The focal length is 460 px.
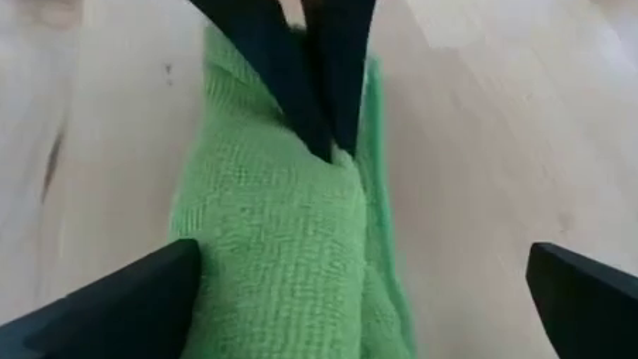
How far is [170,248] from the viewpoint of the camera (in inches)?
3.84

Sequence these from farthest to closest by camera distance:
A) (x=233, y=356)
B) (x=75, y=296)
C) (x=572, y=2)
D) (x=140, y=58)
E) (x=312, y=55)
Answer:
1. (x=572, y=2)
2. (x=140, y=58)
3. (x=312, y=55)
4. (x=233, y=356)
5. (x=75, y=296)

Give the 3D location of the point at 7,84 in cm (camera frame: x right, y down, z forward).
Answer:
(-11.6, -3.5, 17.2)

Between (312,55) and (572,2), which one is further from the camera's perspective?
(572,2)

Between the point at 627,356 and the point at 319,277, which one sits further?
the point at 319,277

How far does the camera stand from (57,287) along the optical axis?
130 mm

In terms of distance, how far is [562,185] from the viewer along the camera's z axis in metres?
0.161

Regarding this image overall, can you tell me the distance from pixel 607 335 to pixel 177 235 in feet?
0.325

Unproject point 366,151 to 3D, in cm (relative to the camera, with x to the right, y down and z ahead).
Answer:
(1.7, -1.0, 16.4)

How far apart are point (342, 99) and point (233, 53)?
1.67 inches

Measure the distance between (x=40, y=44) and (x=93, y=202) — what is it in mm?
83

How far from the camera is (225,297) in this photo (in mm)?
104

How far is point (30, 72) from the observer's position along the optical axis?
6.94 inches

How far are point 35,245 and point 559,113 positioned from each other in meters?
0.192

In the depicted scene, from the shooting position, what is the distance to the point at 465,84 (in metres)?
0.188

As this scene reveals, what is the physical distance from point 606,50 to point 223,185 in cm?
18.7

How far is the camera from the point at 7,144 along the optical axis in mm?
157

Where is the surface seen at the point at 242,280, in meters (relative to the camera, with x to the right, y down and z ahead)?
(-0.018, 0.023, 0.106)

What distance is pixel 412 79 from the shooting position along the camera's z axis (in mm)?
187

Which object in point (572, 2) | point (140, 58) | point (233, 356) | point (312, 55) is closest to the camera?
point (233, 356)

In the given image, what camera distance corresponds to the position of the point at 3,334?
0.062 m

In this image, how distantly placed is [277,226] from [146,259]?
0.035 metres

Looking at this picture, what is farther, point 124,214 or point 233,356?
point 124,214
